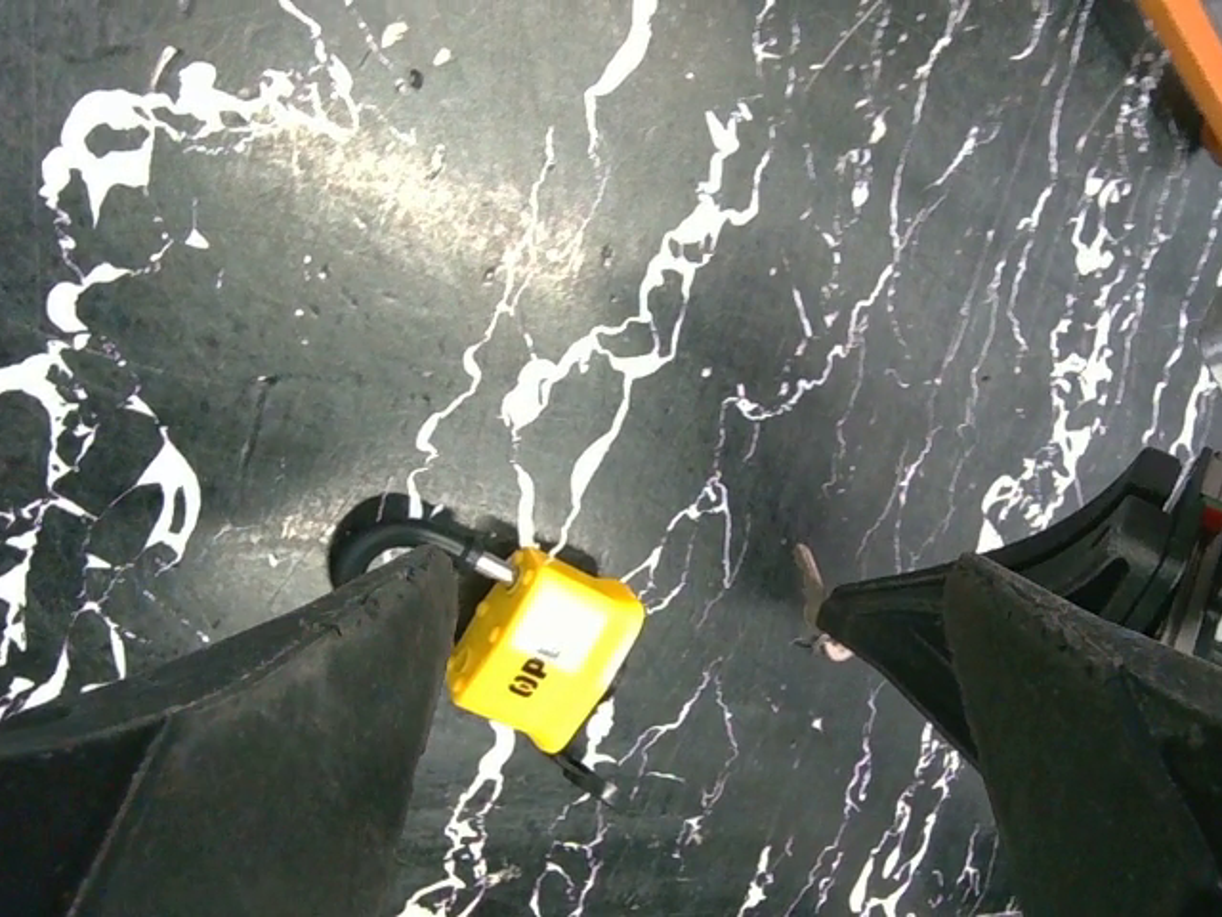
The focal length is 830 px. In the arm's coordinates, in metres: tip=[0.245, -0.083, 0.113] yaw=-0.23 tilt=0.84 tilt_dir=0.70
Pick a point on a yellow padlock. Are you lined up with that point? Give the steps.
Yellow padlock: pixel (543, 648)
Spot straight below the gripper: (502, 461)
Gap right in the image ~ -0.002 m
Gap up in the image ~ -0.046 m
Image right, in the arm's axes = (cos(yaw), sin(yaw)) = (cos(-0.23), sin(-0.23)) = (0.974, -0.228)
Image up, in the arm's axes = (-sin(yaw), cos(yaw)) = (0.228, 0.974)
Move = gap right * image right + gap up * image up = -0.002 * (0.974, -0.228) + (-0.046) * (0.228, 0.974) = (-0.012, -0.044) m
New position = tip + move = (0.245, -0.083) + (-0.012, -0.044) = (0.233, -0.127) m
Distance to move = sqrt((-0.012)**2 + (-0.044)**2) = 0.046 m
Lined up (within 0.02 m)? 0.046 >= 0.02, so no
